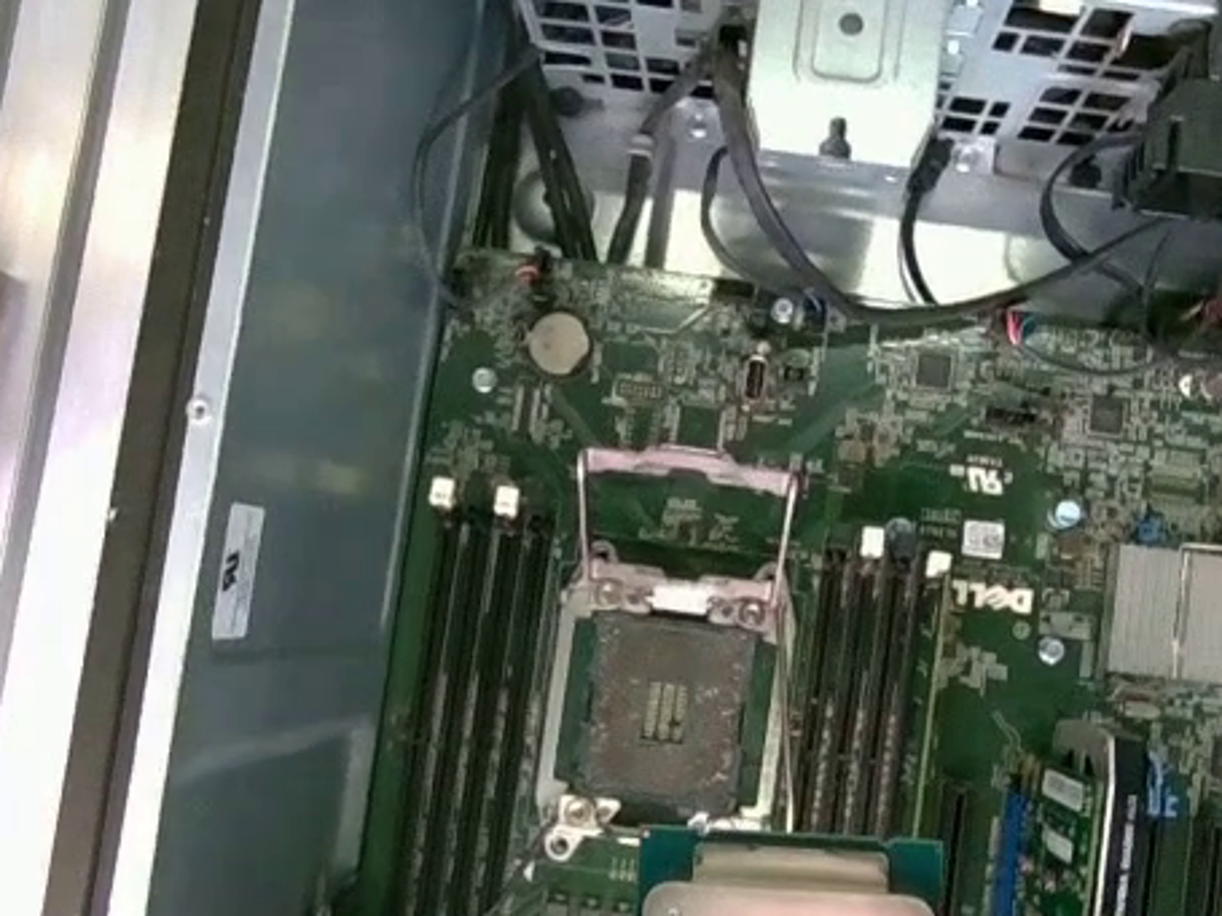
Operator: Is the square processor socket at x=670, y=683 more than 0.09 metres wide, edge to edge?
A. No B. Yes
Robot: A.
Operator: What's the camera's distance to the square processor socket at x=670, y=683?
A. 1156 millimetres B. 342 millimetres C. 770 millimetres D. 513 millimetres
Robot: B.
